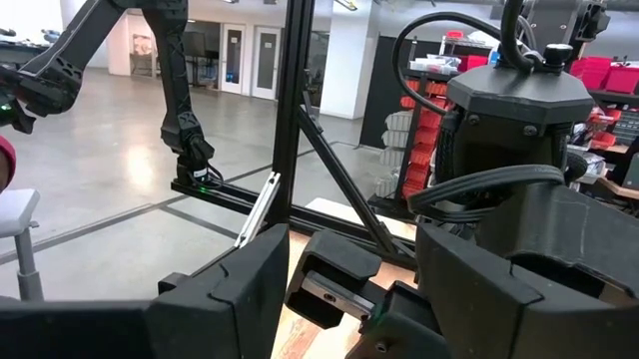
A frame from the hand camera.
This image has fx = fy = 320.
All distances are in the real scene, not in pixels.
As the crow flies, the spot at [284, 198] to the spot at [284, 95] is 7.2 in.
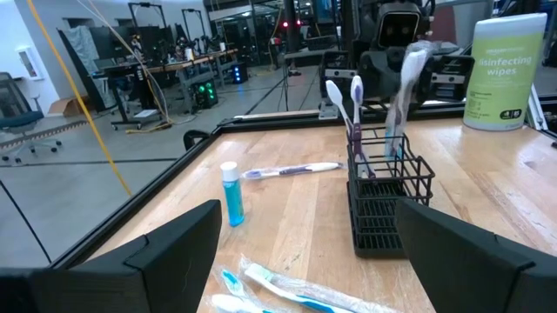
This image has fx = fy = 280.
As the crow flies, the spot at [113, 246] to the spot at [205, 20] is 212.5 in.
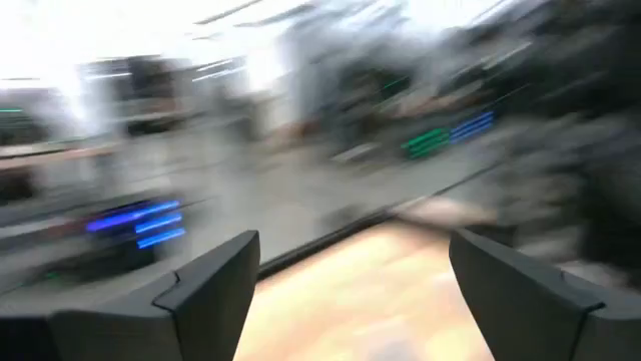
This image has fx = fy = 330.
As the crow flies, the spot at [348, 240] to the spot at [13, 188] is 120.3 in.
